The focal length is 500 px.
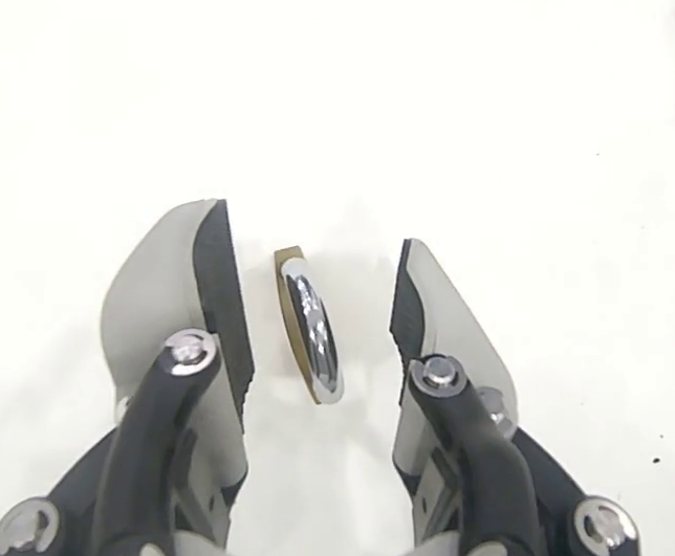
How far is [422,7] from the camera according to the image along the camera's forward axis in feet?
0.58

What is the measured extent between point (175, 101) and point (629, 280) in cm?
17.8

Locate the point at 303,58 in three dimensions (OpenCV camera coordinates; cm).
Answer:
(-1.2, -7.8, 17.3)

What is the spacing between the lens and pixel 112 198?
0.17m

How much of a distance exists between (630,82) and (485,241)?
86 millimetres

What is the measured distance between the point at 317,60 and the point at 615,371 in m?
0.16

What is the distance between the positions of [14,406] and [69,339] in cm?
2.9

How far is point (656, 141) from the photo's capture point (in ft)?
0.62

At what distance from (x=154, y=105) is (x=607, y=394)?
0.19m

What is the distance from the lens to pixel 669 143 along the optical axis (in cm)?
19.0

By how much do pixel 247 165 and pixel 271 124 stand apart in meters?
0.02

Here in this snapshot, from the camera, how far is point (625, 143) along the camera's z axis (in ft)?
0.62

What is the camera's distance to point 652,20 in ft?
0.62

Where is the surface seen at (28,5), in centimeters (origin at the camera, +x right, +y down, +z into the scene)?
(-10.6, -9.3, 16.1)

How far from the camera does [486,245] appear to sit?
7.18 inches

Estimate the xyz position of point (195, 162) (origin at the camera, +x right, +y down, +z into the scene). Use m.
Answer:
(-0.049, -0.040, 0.169)

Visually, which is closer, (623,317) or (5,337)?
(5,337)

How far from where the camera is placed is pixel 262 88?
0.17 meters

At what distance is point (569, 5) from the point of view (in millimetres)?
185

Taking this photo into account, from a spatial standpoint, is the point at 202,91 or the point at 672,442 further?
the point at 672,442

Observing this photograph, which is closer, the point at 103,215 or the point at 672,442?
the point at 103,215
